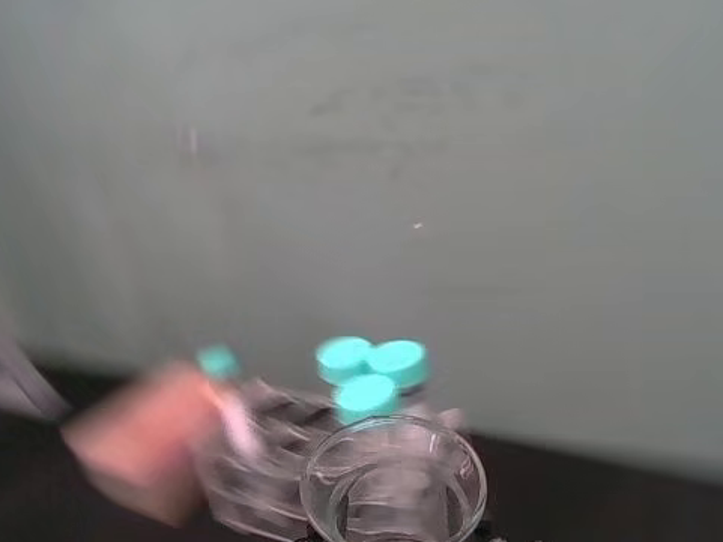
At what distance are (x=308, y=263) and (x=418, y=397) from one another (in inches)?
19.80

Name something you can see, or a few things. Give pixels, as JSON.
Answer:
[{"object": "beaker", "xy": [394, 485]}]

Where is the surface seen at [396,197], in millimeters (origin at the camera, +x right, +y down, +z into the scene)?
(41, -87, 710)

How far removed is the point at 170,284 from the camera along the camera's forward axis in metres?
1.001

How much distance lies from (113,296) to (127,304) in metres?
0.036

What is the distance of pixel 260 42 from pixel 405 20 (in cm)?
18.8

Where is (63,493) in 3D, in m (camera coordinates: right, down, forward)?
(-0.247, 0.185, 0.479)

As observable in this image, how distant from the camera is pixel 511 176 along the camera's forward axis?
631 mm

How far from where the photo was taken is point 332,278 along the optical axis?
2.672 feet

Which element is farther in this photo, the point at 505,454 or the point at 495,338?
the point at 495,338

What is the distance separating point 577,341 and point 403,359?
414 mm

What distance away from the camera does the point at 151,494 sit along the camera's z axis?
0.418m

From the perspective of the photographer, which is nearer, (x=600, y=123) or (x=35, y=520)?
(x=35, y=520)

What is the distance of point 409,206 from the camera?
0.707 metres

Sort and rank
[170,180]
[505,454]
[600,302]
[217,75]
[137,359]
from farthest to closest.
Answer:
[137,359] > [170,180] > [217,75] > [600,302] > [505,454]

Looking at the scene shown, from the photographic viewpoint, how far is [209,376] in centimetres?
37.8

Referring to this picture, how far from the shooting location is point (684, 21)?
50.2 centimetres

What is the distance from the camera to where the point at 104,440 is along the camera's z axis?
0.444 m
